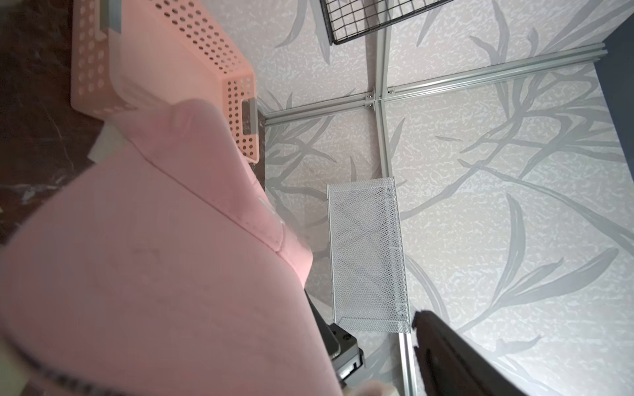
* **the pink baseball cap at pixel 208,316 camera range:** 0.08 m
* **the pink basket at pixel 155,54 side-to-side offset from the jaws:** 0.26 m to the left
* **lateral gap from the gripper to the pink baseball cap at pixel 208,316:** 0.04 m to the left
* **fingers to the pink basket at pixel 155,54 forward along the gripper's axis:** 0.35 m
* **wrist-cam vertical offset from the tool axis to the pink basket at pixel 155,54:** 0.12 m up
